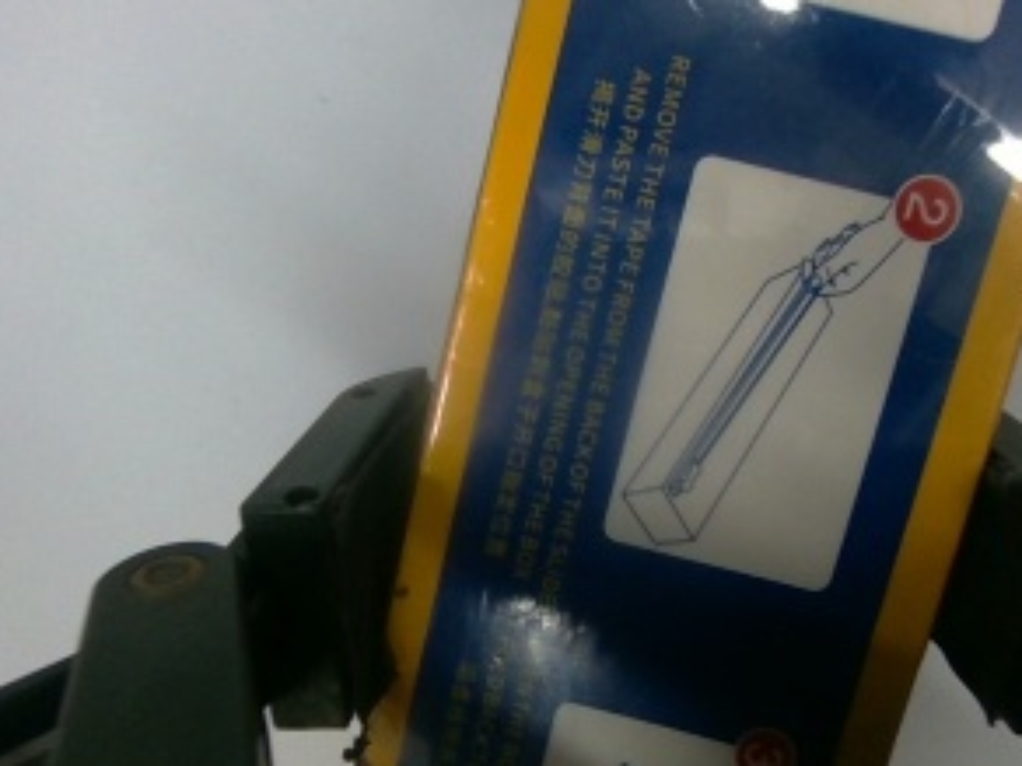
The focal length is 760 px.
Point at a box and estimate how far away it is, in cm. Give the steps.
Pixel: (785, 148)
Edge pixels: (451, 326), (984, 445)
Size in the image = sqrt((984 - 451)**2 + (445 - 326)**2) = 546 px
Real size ~ 5.4 cm
Distance from the camera = focal length * real size / size in the image = 760 * 5.4 / 546 = 7.5 cm
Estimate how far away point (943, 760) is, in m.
0.133
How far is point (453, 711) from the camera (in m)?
0.080
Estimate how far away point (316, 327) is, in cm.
12.7
